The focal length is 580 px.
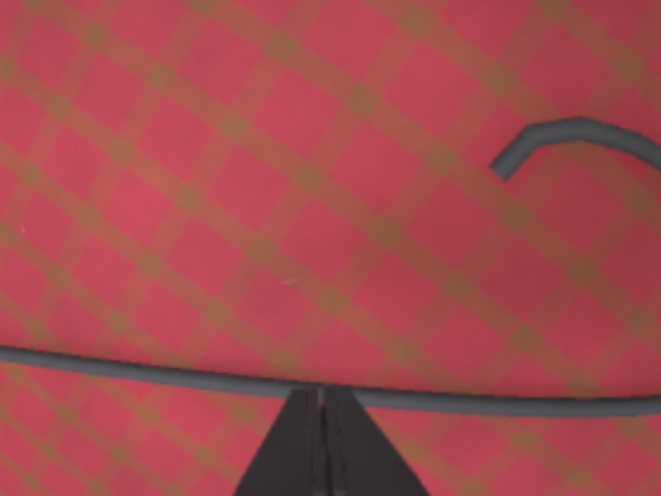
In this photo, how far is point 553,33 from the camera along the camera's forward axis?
0.12 m

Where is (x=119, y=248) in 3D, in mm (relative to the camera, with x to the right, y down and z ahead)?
(-58, 0, 153)

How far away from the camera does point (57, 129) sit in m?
0.14

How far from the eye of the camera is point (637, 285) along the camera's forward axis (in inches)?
5.28

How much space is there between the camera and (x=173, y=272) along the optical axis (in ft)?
0.50

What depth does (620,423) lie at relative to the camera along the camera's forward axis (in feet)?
0.48

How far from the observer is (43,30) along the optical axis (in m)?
0.14

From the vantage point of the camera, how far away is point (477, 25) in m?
0.12

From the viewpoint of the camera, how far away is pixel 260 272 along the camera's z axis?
0.15 metres

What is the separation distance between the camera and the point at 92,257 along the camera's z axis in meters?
0.15
